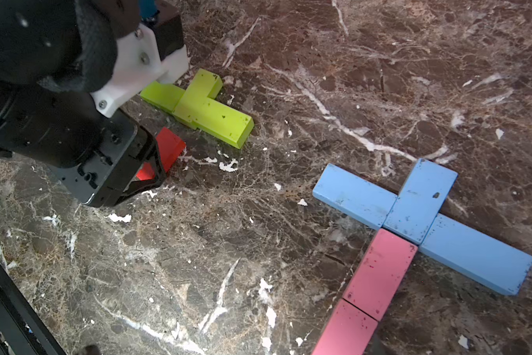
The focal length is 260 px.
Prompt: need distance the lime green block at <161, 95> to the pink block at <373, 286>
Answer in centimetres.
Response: 28.4

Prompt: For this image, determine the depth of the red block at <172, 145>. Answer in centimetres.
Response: 29.0

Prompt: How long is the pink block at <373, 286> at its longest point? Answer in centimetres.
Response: 6.0

